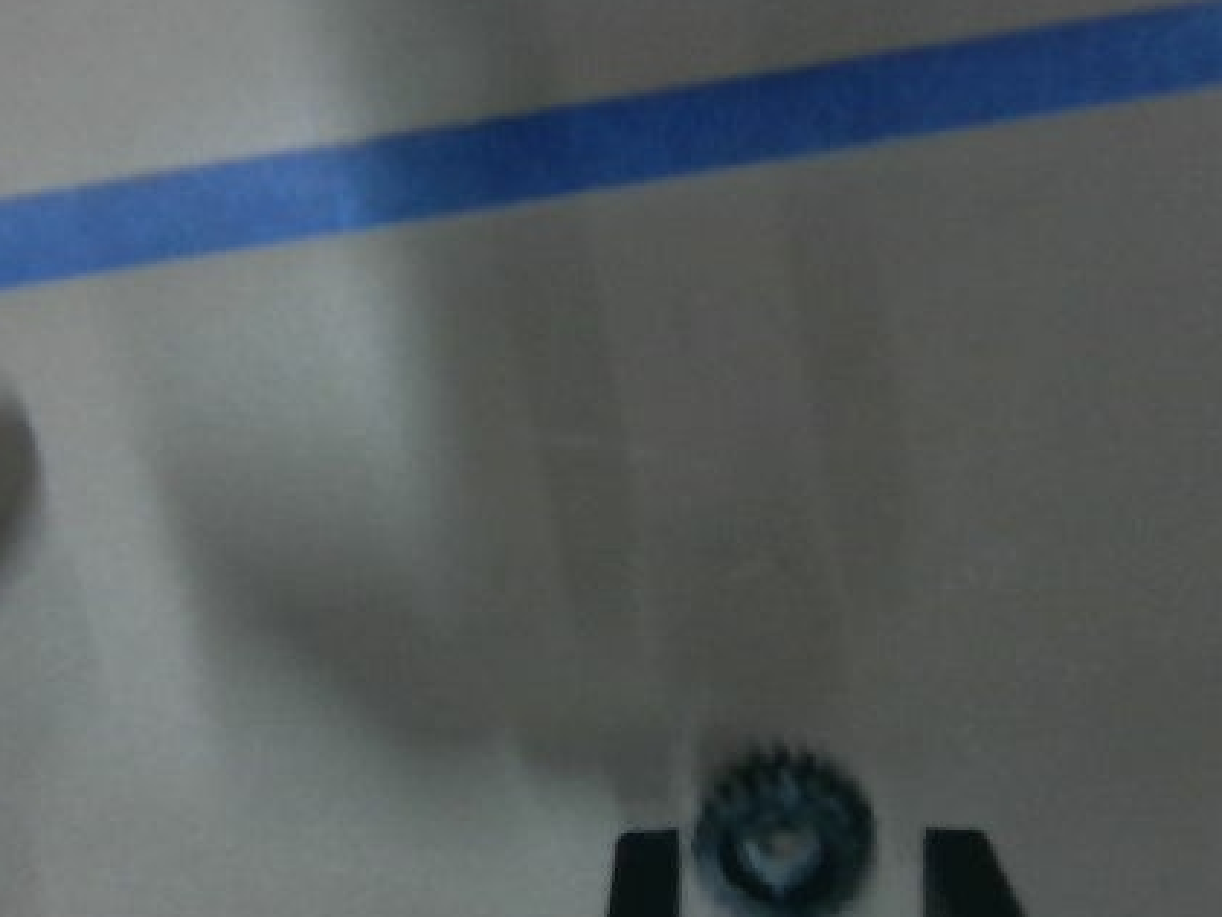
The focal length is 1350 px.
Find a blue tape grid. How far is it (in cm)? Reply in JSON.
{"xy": [140, 221], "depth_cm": 14.5}
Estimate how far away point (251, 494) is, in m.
0.153
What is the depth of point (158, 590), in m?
0.154
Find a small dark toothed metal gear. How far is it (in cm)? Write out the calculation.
Pixel: (785, 825)
Opposite edges: (704, 811), (867, 865)
Size in the image = √((867 - 704)² + (865 - 811)²) = 172 px
True size ≈ 2.2 cm
Distance = focal length × true size / size in the image = 1350 × 2.2 / 172 = 17.3 cm
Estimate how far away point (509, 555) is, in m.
0.158
